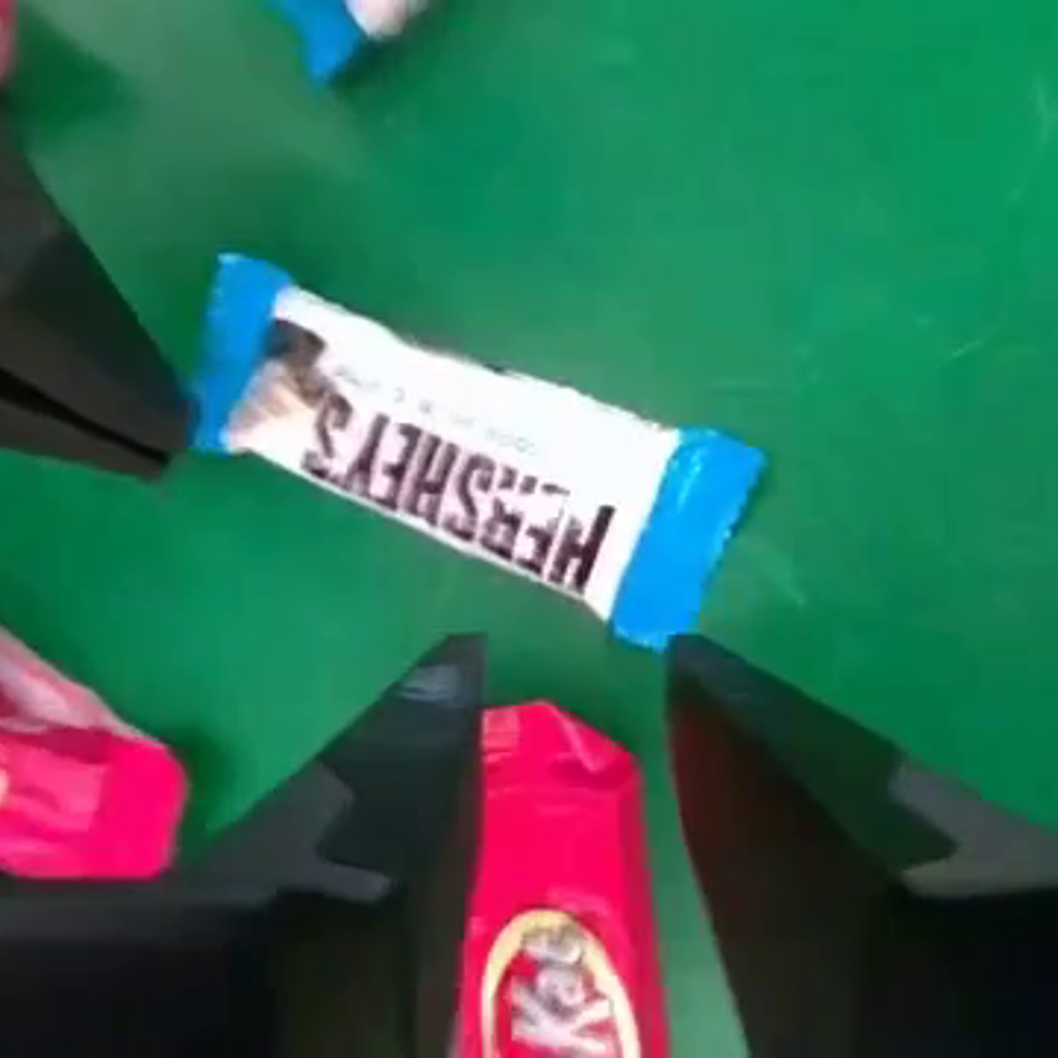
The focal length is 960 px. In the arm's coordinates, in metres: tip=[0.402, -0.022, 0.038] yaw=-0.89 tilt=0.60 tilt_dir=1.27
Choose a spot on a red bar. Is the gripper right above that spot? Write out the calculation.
Red bar: pixel (553, 880)
Where the gripper would land: (667, 679)
Offset right in the image: about -0.015 m
Offset up in the image: about -0.028 m
Image right, in the arm's axes = (cos(yaw), sin(yaw)) = (cos(-0.89), sin(-0.89)) = (0.629, -0.777)
Image up, in the arm's axes = (-sin(yaw), cos(yaw)) = (0.777, 0.629)
Move = offset right * image right + offset up * image up = -0.015 * (0.629, -0.777) + (-0.028) * (0.777, 0.629) = (-0.031, -0.006) m
Goal = tip + move = (0.402, -0.022) + (-0.031, -0.006) = (0.371, -0.028) m
Distance to move = sqrt((-0.031)^2 + (-0.006)^2) = 0.032 m
Lined up (within 0.02 m)? 0.032 >= 0.02, so no
